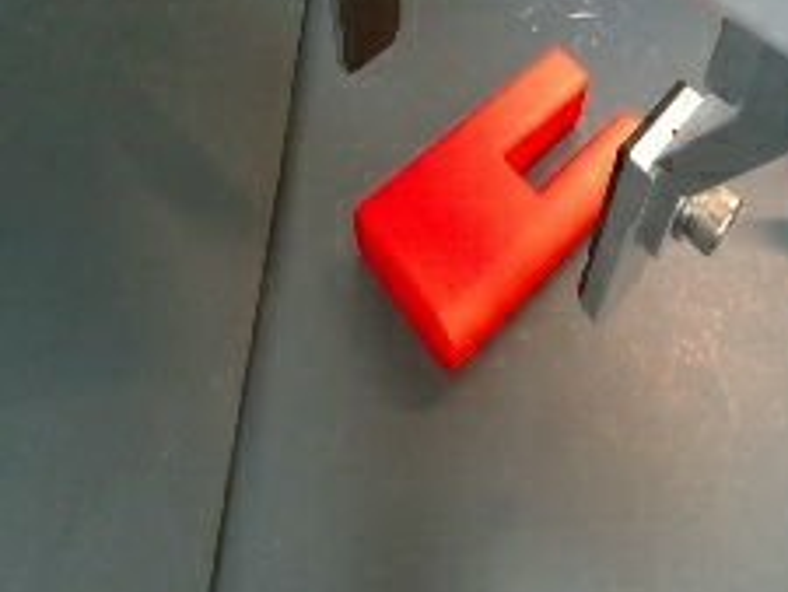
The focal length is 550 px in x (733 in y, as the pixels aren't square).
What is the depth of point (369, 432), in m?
0.167
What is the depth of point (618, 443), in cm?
16.8
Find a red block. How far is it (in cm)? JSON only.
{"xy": [460, 239], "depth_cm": 17.6}
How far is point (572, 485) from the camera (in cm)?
16.2
